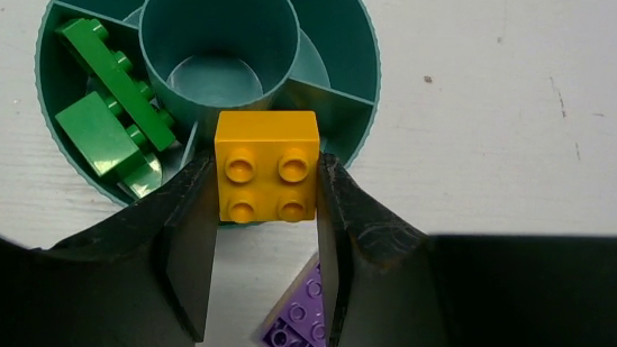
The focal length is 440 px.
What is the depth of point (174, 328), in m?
0.087
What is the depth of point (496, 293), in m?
0.031
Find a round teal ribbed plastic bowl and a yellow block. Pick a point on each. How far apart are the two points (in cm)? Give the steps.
Round teal ribbed plastic bowl: at (229, 14), depth ≈ 21.0 cm
Yellow block: at (266, 148), depth ≈ 13.4 cm
Gap across the image ≈ 6.2 cm
Depth gap = 21.0 - 13.4 = 7.6 cm
Straight-line distance = √(gap across the image² + depth gap²) = √(6.2² + 7.6²) = 9.8 cm
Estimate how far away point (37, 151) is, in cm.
25.7
